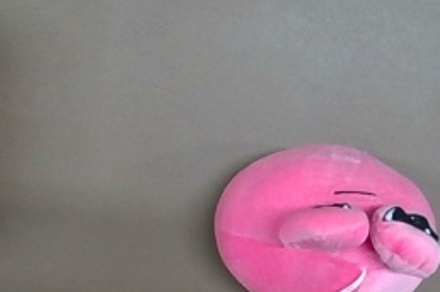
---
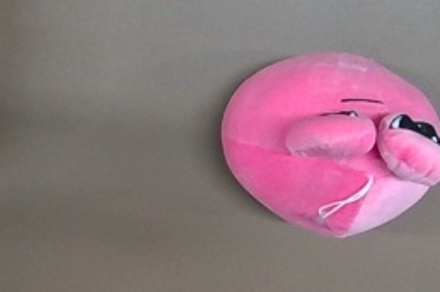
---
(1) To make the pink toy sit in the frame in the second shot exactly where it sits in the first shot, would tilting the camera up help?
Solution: Yes.
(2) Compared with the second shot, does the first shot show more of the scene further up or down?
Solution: Up.
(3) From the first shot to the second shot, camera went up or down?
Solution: Down.
